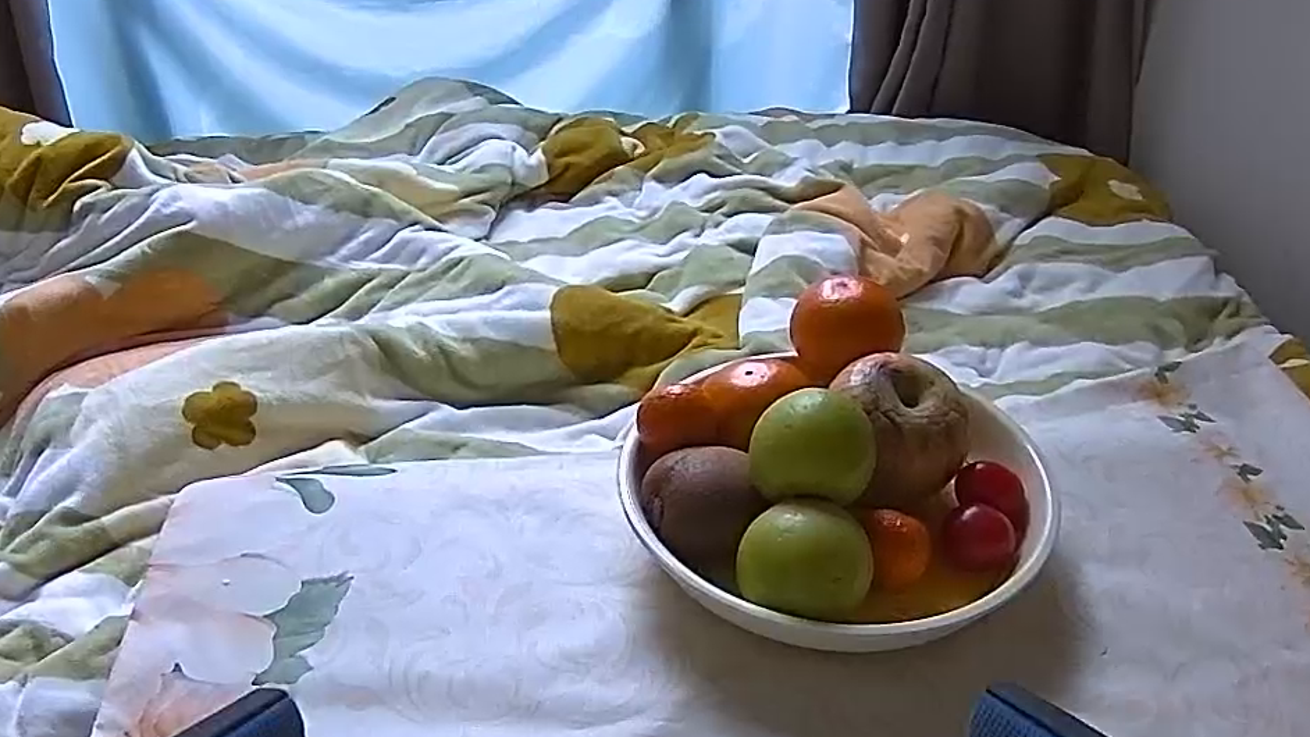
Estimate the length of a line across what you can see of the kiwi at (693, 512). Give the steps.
True size ≈ 5.1 cm
Opposite edges: (674, 555), (724, 448)
Size in pixels = √((724 - 674)² + (555 - 448)²) = 118 px
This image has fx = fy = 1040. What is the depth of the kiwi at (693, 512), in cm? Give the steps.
Distance from the camera = focal length · true size / size in pixels = 1040 · 5.1 / 118 = 44.9 cm
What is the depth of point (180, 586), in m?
0.445
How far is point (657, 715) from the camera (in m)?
0.390
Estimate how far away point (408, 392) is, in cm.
86.8
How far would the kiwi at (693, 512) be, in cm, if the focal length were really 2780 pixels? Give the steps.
Distance from the camera = focal length · true size / size in pixels = 2780 · 5.1 / 118 = 120.2 cm
